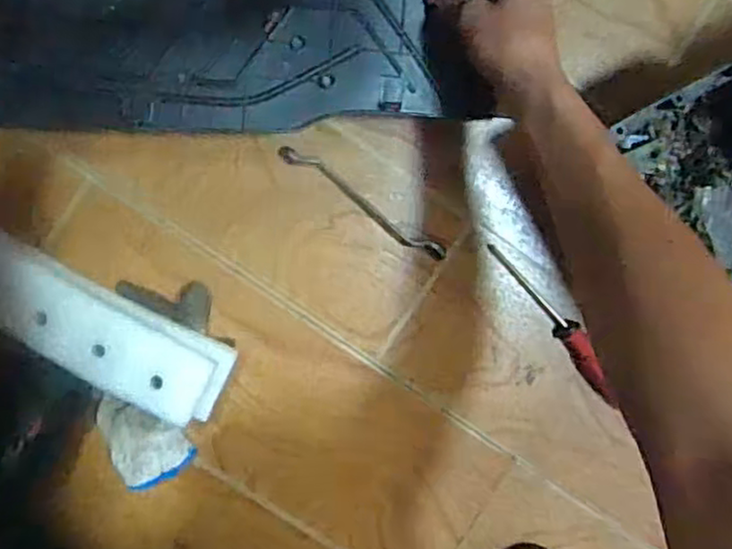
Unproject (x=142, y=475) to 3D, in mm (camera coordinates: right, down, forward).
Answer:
(-186, 164, 597)

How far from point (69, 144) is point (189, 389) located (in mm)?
226

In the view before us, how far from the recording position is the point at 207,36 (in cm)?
50.3

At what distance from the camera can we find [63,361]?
21.96 inches

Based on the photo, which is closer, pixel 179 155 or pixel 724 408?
pixel 724 408

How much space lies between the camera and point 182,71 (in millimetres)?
511

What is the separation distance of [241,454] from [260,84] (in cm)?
31.5

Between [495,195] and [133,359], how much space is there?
33.0 cm

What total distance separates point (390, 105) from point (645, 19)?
250 millimetres

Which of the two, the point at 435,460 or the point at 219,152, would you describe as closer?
the point at 219,152

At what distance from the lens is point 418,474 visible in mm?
645

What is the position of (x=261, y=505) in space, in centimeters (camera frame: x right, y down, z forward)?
(-9.3, 20.1, 63.7)

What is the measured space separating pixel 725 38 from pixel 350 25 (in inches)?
13.71

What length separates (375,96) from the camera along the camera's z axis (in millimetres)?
536

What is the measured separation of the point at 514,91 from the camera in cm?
45.0

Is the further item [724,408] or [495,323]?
[495,323]

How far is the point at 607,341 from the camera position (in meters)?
0.398

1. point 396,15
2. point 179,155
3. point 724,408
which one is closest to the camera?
point 724,408

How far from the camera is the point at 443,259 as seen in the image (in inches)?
23.90

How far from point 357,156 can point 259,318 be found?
163 mm

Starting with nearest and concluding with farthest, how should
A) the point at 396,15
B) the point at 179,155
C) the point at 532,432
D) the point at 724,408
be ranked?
the point at 724,408
the point at 396,15
the point at 179,155
the point at 532,432

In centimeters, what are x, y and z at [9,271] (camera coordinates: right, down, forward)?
(-28.2, -0.4, 55.2)

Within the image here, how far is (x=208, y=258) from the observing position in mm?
592
